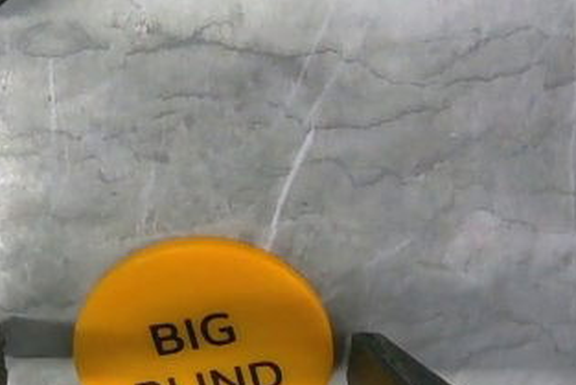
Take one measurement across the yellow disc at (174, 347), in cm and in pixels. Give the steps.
Physical size: about 4.8 cm
Opposite edges: (74, 347), (332, 347)
Size in pixels = 332 - 74 = 258 px
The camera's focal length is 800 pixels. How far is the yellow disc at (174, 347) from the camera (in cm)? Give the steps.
Depth = focal length * physical size / size in pixels = 800 * 4.8 / 258 = 14.9 cm
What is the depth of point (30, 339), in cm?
15.4
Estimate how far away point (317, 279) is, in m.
0.145
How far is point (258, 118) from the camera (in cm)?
13.1
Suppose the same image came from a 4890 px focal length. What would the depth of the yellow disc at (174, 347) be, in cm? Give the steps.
Depth = focal length * physical size / size in pixels = 4890 * 4.8 / 258 = 91.0 cm
